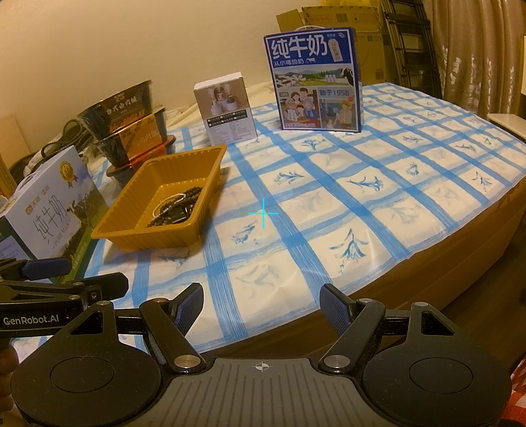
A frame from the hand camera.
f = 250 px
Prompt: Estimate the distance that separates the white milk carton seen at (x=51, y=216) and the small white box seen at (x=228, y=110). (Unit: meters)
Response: approximately 0.500 metres

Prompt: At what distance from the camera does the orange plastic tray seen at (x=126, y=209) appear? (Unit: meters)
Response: approximately 0.463 metres

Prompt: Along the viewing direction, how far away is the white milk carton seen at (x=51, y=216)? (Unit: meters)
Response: approximately 0.342 metres

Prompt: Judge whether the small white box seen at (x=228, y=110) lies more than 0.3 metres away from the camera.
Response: yes

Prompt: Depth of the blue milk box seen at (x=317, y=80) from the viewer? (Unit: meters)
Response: approximately 0.571 metres

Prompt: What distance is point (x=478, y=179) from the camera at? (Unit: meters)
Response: approximately 0.374 metres

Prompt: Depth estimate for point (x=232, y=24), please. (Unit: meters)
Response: approximately 1.130 metres

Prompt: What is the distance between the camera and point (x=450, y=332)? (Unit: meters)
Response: approximately 0.059 metres

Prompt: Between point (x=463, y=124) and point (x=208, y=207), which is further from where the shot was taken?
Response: point (x=463, y=124)

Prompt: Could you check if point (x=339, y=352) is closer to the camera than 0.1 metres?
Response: yes

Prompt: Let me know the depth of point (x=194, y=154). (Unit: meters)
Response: approximately 0.545 metres

